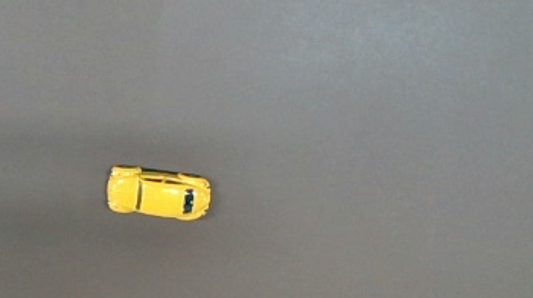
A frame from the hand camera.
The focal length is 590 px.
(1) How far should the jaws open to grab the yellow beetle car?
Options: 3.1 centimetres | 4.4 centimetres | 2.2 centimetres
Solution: 4.4 centimetres
